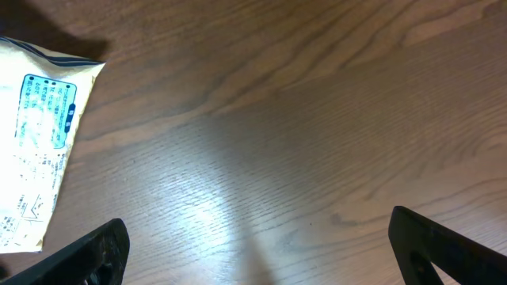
| the white pouch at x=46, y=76 side relative to gripper (left/right) | Left. |
| the white pouch ahead of fingertips along the gripper's axis | 5 in. |
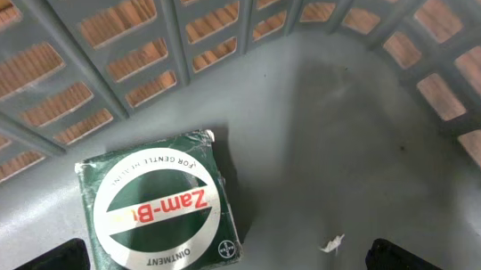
| the green packet side relative to gripper (left/right) | Left. |
| the green packet ahead of fingertips along the gripper's axis | 1 in. |
